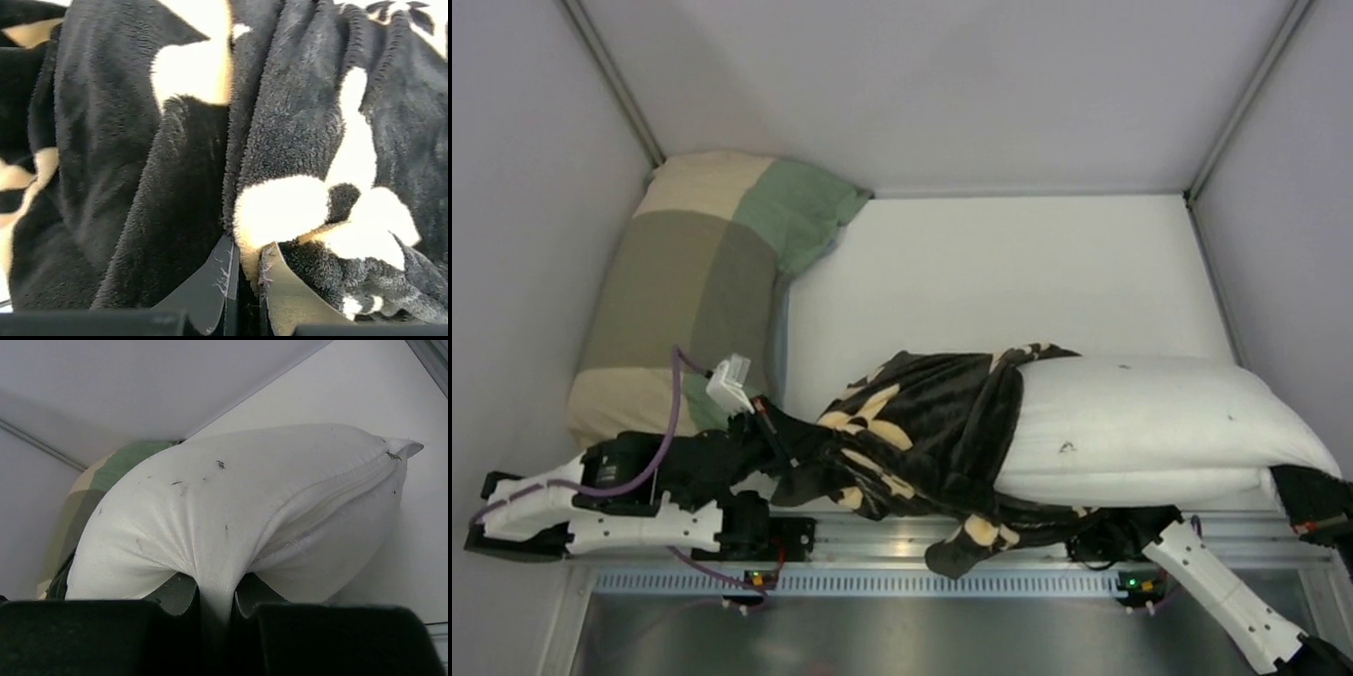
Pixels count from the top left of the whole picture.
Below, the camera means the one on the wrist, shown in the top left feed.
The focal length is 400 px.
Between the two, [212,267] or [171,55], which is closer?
[212,267]

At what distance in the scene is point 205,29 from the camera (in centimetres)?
17.3

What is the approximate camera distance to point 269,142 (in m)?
0.141

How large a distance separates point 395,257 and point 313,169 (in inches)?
1.69

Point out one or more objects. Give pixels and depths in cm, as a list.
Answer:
- pillowcase (166, 148): 15.2 cm

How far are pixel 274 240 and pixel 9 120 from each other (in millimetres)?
210

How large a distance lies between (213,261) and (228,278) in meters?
0.015

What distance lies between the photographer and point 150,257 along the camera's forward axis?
14.6 cm

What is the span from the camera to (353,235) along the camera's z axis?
0.454ft

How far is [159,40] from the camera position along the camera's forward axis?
17.5 centimetres

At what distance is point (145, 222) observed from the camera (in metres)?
0.146

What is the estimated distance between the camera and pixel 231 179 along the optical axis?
14.2 cm

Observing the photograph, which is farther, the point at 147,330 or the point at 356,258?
the point at 356,258

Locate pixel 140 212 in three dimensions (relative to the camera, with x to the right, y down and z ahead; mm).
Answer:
(-29, 16, 147)

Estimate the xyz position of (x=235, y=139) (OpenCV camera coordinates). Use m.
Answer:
(0.004, -0.010, 0.147)

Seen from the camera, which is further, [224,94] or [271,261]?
[224,94]

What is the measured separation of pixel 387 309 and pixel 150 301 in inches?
3.39

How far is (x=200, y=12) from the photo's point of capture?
0.176 m
